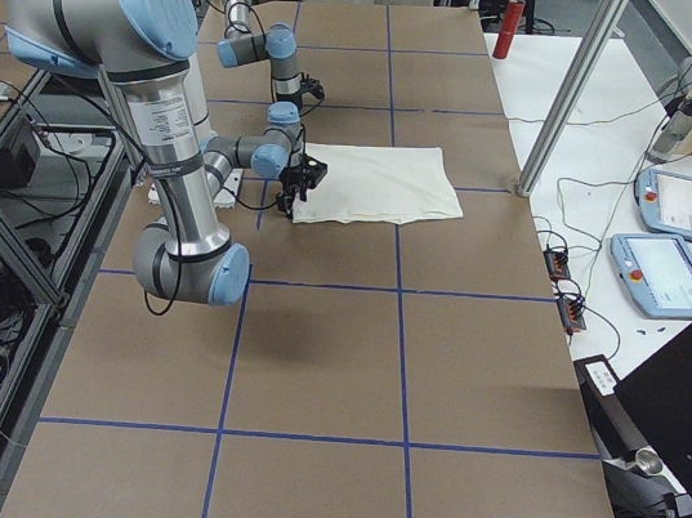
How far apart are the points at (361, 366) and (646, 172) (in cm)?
129.2
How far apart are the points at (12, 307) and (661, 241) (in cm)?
242.1
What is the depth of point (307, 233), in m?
1.351
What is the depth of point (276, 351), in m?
1.137
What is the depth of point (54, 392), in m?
1.067
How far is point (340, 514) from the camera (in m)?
0.928
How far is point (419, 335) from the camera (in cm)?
115.9
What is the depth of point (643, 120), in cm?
183.9
